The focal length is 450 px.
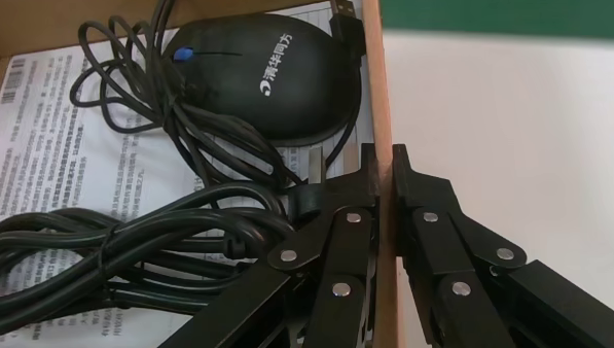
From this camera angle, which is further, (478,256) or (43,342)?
(43,342)

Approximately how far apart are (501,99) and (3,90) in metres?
0.30

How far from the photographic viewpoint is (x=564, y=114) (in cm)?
24.8

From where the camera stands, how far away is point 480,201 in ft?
0.84

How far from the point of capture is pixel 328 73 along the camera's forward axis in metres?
0.20

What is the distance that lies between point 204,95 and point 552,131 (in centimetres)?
19.5

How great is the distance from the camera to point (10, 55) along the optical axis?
0.28m

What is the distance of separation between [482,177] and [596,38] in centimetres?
11.2

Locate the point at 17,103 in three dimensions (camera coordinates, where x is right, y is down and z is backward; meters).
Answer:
(-0.162, -0.040, -0.272)

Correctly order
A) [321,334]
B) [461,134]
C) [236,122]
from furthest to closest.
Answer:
1. [461,134]
2. [236,122]
3. [321,334]

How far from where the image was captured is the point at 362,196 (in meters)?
0.12

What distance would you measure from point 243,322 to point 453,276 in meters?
0.04

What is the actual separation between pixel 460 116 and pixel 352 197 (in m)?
0.18

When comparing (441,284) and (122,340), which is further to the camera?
(122,340)

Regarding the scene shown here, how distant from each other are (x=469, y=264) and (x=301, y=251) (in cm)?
3.7

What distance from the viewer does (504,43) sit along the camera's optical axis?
0.909 feet

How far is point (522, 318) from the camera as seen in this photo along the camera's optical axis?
3.54 inches

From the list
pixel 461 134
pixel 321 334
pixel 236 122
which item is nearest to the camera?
pixel 321 334

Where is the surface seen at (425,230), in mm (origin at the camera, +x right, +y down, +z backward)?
(29, 14, -106)

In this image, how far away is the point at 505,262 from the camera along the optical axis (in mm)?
94

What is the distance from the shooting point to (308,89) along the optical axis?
7.56 inches

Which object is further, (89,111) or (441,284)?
(89,111)

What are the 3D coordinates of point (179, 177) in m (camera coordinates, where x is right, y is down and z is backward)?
(-0.060, 0.001, -0.224)
